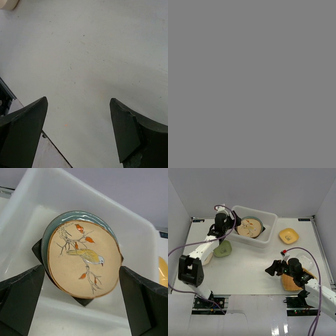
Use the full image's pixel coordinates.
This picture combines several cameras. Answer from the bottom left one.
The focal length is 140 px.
Still short of the cream painted plate at (81,260) after the jaws advance 30 centimeters straight ahead? No
L/R offset to the plastic bin at (18,206) from the tips? Answer in a sentence. The left/right gap between the gripper fingers and the plastic bin at (18,206) measures 12.9 centimeters to the left.
To center the gripper on the grey-blue plate at (78,214), go left or right? Answer in a sentence. In this image, the grey-blue plate at (78,214) sits on the gripper's left.
How far is the plastic bin at (18,206) beyond where the jaws currently end, along the gripper axis? Answer in a sentence. Counting only the direction the gripper points, the plastic bin at (18,206) is ahead of the jaw tips by 16.0 centimeters.
Given the gripper's current pointing direction, how far ahead of the fingertips is the grey-blue plate at (78,214)? Answer in a sentence. The remaining forward travel before the fingers are even with the grey-blue plate at (78,214) is 22.9 centimeters.
